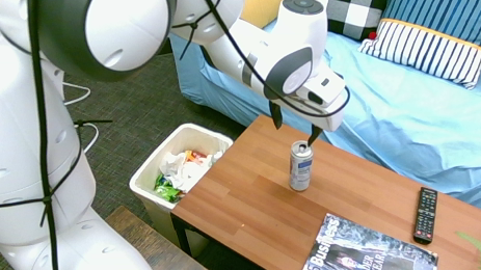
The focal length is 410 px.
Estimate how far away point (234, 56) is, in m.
0.672
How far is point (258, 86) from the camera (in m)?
0.664
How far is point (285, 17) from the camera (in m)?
0.654
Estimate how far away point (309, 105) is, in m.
0.812
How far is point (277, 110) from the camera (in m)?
0.907
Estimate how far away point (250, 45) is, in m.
0.660
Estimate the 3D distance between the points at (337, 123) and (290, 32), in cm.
22.9
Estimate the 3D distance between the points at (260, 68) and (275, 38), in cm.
5.3
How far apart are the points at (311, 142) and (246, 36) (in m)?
0.324
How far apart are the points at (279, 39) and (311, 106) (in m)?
0.199
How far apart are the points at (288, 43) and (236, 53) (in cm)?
8.6
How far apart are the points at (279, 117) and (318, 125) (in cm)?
11.2
